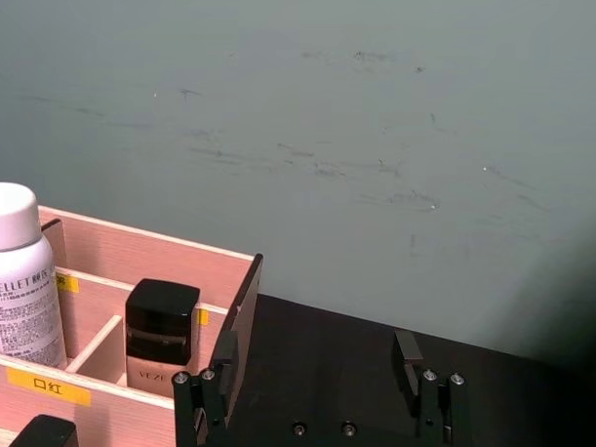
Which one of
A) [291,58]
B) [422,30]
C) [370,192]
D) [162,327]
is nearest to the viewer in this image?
[162,327]

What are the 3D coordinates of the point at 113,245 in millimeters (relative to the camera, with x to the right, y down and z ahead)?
(-148, 18, 306)

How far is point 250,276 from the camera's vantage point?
0.268 metres

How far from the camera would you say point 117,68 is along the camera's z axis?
399mm

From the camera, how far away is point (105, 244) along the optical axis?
12.11 inches

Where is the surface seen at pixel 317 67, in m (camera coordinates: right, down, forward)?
(0.019, -0.151, 0.370)

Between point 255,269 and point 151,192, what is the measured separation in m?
0.240

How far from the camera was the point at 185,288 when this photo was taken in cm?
23.2

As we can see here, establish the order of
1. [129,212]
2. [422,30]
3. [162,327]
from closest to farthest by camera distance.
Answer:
1. [162,327]
2. [422,30]
3. [129,212]

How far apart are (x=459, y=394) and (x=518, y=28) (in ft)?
1.098

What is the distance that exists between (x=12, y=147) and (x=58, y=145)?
6.3 cm

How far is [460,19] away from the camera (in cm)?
33.5

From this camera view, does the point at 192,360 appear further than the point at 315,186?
No

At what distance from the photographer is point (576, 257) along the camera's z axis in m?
0.414

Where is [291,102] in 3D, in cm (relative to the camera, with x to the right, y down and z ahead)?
(-0.7, -12.2, 38.8)

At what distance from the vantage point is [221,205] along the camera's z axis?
1.476 ft

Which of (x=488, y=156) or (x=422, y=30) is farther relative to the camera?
(x=488, y=156)

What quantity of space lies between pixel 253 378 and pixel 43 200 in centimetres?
35.3

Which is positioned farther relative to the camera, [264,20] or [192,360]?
[264,20]

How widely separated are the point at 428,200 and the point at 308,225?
0.135 m

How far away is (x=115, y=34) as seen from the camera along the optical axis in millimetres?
384

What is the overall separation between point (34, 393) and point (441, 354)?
38.4cm

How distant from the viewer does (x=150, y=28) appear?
377mm
